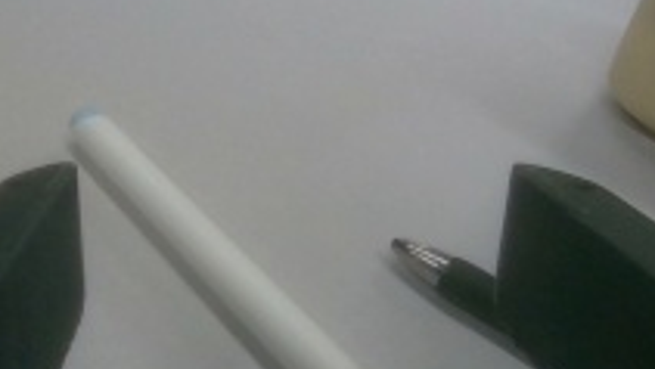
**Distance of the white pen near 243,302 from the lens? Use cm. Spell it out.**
seventeen centimetres

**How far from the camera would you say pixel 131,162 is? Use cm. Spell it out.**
twenty centimetres

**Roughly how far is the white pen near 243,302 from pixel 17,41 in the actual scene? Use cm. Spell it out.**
fifteen centimetres

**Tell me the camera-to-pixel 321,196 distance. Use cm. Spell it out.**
twenty-one centimetres

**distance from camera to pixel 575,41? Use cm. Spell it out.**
twenty-eight centimetres

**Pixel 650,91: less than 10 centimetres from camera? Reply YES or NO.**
NO

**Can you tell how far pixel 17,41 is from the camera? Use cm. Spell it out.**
twenty-five centimetres

